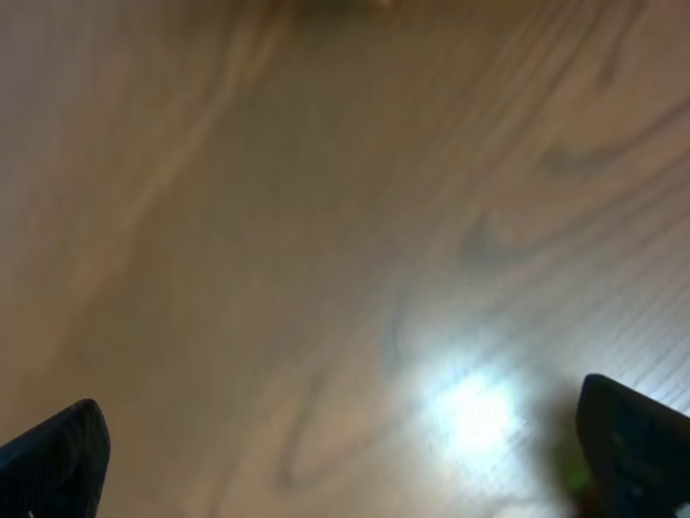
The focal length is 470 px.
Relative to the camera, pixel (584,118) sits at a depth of 11.2 in.
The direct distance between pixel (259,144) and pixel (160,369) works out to 8.0 in.
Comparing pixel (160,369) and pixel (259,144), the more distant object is pixel (160,369).
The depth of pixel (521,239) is 12.0 in.
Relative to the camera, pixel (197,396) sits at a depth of 15.0 in.
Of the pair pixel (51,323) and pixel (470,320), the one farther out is pixel (51,323).
